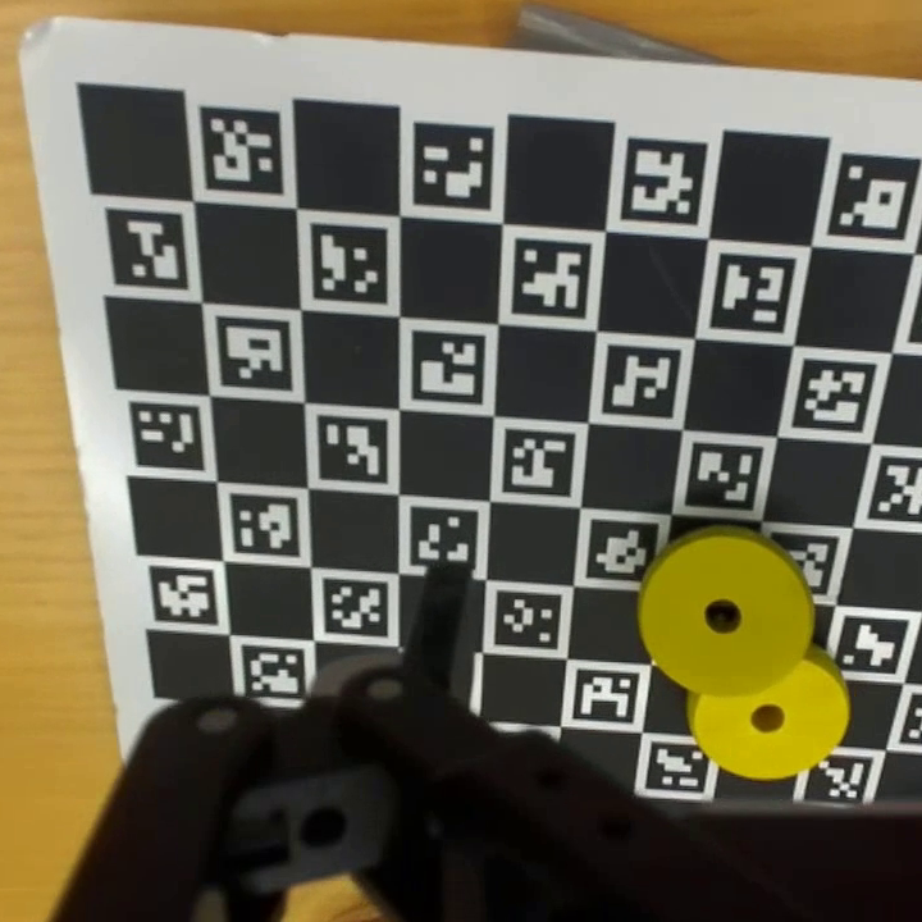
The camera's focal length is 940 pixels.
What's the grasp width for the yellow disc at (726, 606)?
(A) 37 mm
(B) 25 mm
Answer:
(A)
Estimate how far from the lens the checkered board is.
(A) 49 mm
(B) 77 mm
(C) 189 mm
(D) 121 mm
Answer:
(C)
